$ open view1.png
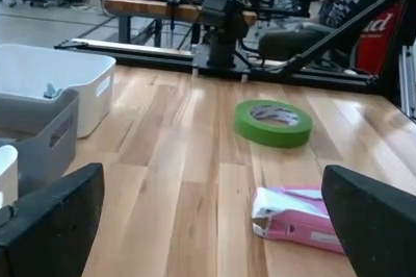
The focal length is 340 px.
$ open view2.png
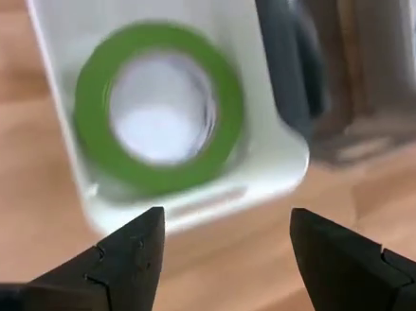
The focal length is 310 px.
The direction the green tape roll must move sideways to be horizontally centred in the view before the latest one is left.
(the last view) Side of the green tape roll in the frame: left.
